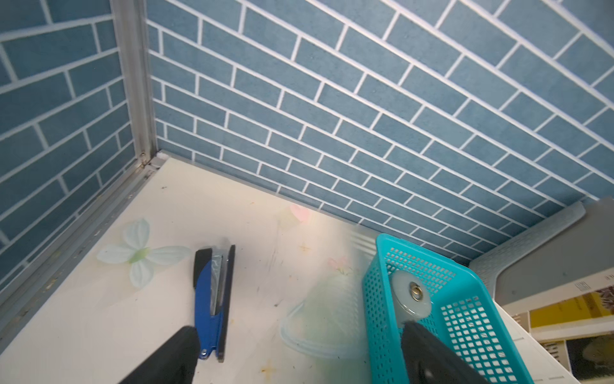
Looking at this frame, how far are the fingertips from the grey canister near x=410, y=299 in inches? Number only.
13.2
What's the straight-line gap from fingertip to the stapler near x=214, y=299 in inches? Number only.
10.3
